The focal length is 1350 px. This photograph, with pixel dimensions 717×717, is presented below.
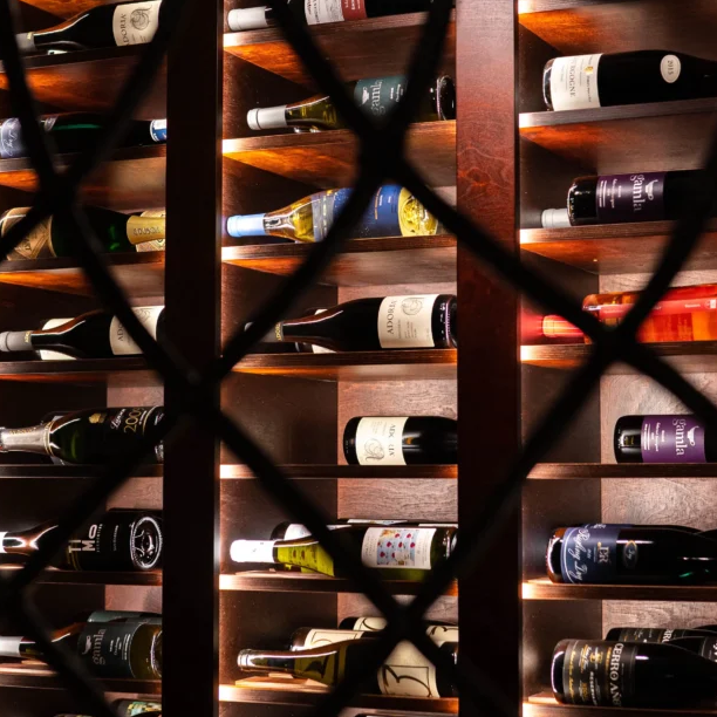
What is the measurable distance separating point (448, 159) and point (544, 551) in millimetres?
730

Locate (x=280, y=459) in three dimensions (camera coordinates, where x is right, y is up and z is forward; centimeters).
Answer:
(-15, -20, 263)

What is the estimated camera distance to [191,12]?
2490 mm

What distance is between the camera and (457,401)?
2358 mm

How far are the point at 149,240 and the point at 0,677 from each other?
0.89 m

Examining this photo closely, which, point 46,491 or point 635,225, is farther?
point 46,491

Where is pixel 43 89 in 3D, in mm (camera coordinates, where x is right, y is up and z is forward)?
(-650, 556, 2810)

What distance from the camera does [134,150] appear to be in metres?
2.59

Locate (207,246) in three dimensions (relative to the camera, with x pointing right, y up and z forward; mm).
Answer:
(-272, 203, 2453)

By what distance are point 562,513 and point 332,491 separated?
0.57 meters

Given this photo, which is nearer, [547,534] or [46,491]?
[547,534]

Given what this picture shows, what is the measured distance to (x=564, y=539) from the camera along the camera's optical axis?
227 centimetres

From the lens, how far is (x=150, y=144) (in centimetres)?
260

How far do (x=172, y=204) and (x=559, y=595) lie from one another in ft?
3.24

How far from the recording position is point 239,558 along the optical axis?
2439mm

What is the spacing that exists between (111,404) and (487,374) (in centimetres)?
115

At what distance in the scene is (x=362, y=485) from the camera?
2.81 m

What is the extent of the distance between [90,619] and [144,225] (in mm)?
799

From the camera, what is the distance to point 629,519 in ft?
8.49

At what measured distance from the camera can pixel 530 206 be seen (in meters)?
2.30
